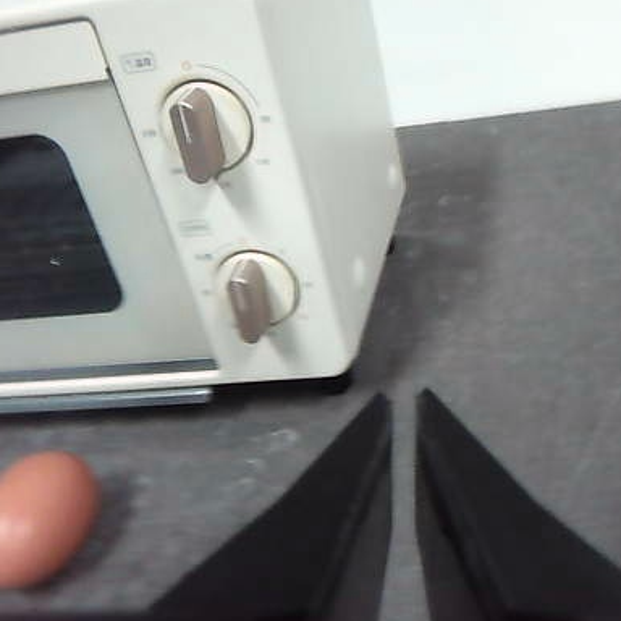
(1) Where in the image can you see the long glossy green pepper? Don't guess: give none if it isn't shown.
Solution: none
